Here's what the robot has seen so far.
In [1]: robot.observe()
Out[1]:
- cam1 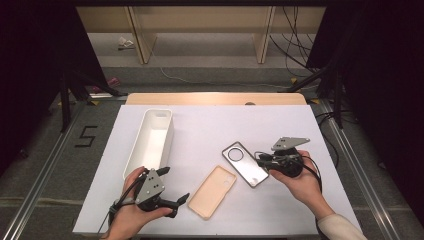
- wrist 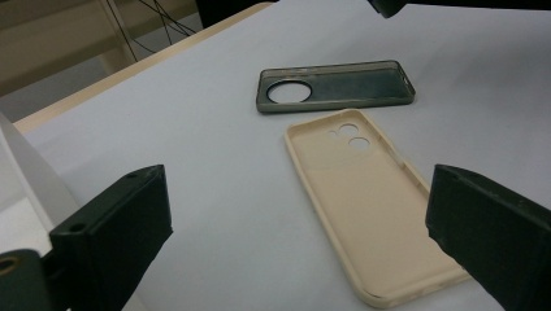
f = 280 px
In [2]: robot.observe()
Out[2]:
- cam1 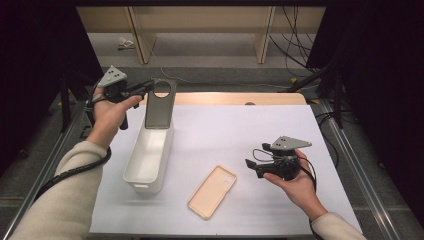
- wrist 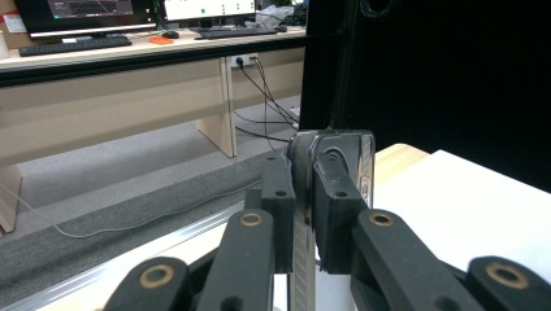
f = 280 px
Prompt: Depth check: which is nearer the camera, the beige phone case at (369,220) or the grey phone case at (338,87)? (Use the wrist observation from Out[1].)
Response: the beige phone case

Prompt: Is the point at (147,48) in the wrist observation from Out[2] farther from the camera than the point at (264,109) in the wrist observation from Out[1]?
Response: yes

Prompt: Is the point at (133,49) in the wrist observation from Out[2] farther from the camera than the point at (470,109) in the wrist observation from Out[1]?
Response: yes

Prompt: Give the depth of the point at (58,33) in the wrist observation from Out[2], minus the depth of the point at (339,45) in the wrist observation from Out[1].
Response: 40.2 inches

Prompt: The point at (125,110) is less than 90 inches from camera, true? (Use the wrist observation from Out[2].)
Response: yes

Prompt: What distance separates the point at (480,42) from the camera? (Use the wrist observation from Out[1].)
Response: 14.1 inches

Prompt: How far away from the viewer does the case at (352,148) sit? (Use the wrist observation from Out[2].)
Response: 4.8 inches

